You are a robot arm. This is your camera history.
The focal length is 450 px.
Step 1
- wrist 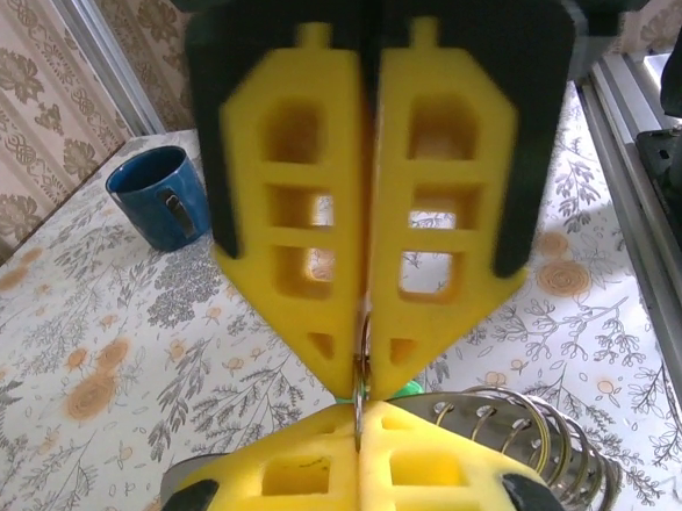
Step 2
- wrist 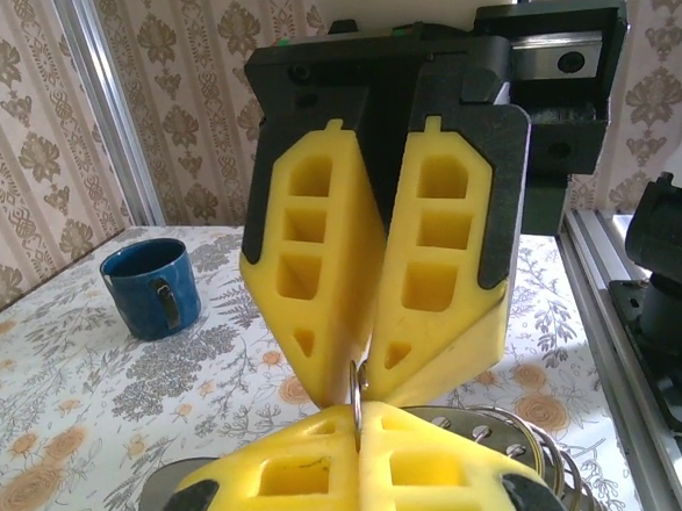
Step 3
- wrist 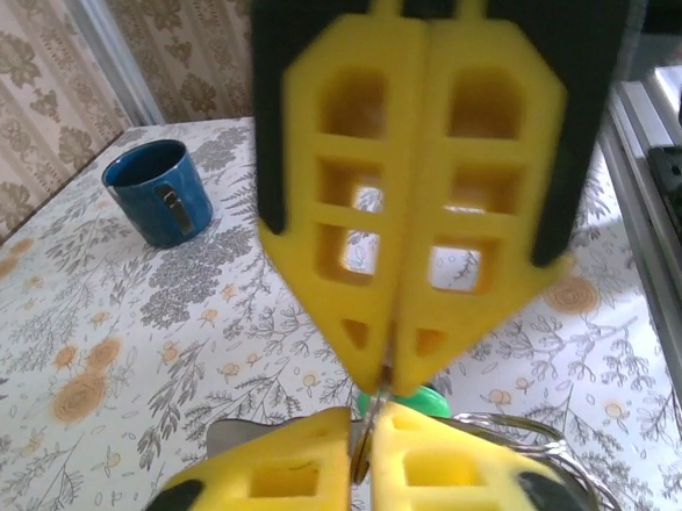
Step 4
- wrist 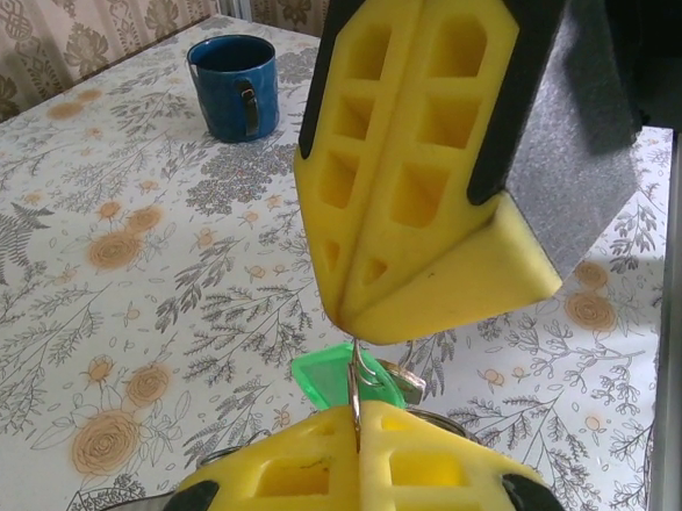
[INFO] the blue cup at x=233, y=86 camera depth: 44.6 centimetres
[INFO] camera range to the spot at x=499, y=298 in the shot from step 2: 8.7 centimetres
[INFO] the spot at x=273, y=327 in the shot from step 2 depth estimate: 10.2 centimetres
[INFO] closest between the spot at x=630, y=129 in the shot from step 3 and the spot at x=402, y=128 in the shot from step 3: the spot at x=402, y=128 in the shot from step 3
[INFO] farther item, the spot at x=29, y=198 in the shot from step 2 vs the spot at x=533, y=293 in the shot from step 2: the spot at x=29, y=198 in the shot from step 2
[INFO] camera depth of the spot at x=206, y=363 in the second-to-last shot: 36.8 centimetres
